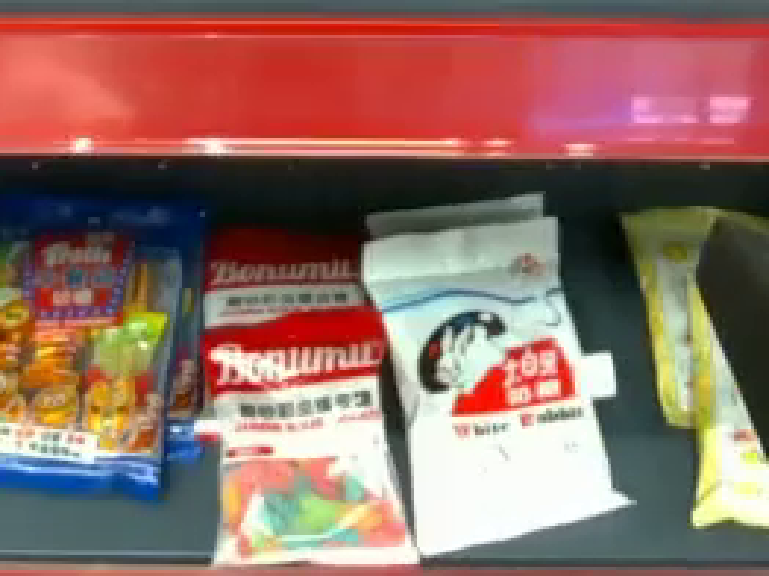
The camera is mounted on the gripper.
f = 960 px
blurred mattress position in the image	blurred mattress not visible
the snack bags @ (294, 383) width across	104 millimeters
